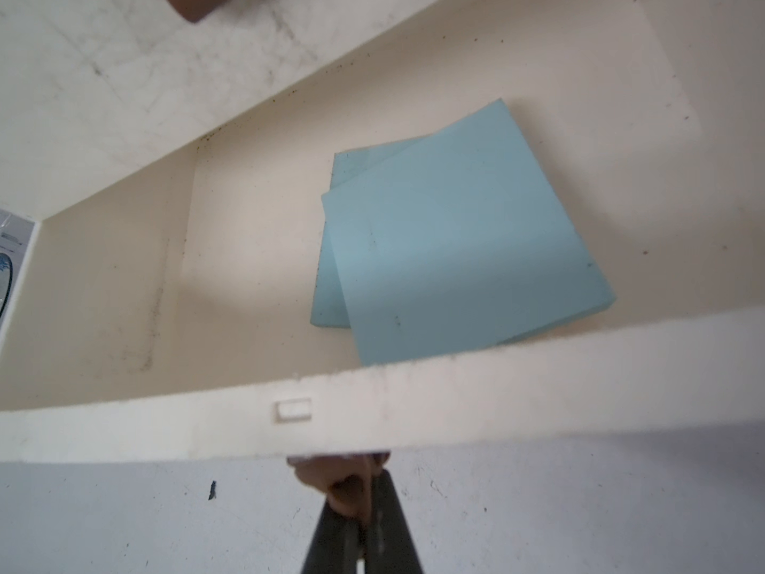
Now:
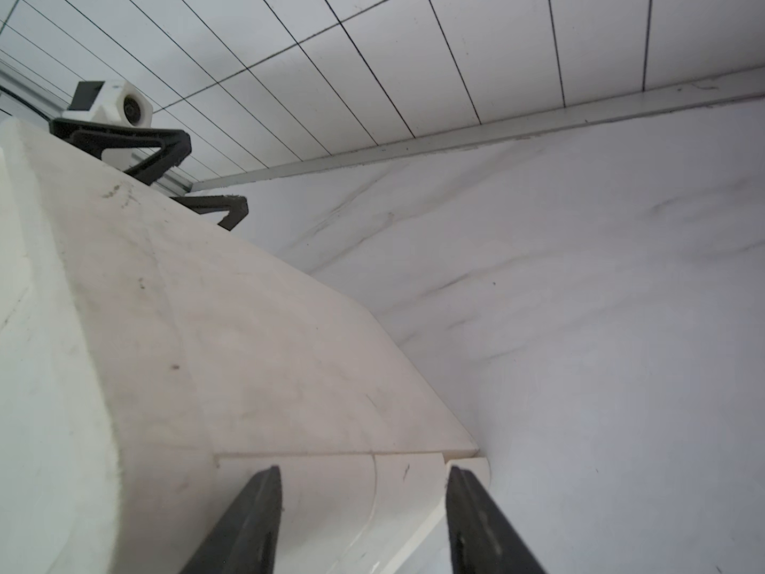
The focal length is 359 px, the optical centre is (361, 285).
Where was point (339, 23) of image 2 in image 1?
out of view
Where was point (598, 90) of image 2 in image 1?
out of view
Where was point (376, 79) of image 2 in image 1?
out of view
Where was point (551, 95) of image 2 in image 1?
out of view
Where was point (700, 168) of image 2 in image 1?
out of view
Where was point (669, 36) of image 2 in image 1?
out of view
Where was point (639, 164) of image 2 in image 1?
out of view
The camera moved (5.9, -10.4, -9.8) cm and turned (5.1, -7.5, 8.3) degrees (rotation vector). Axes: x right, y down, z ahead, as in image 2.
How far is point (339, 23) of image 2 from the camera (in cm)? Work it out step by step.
In image 1: out of view, so can't triangulate
Depth ≈ 32.2 cm
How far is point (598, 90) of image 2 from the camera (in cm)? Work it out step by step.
In image 1: out of view, so can't triangulate
Depth ≈ 31.2 cm
